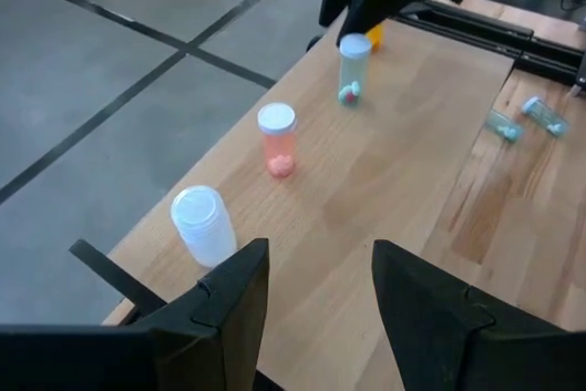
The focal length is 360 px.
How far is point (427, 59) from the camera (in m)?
0.38
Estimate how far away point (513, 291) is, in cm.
38.7
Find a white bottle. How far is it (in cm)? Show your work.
Location: (202, 224)
Endpoints: (180, 237), (229, 213)
Apparent span = sqrt((229 - 180)^2 + (237 - 213)^2) = 55 px
True span ≈ 3.4 cm
Depth = focal length * true span / apparent span = 360 * 3.4 / 55 = 22.3 cm
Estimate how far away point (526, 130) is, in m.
0.52
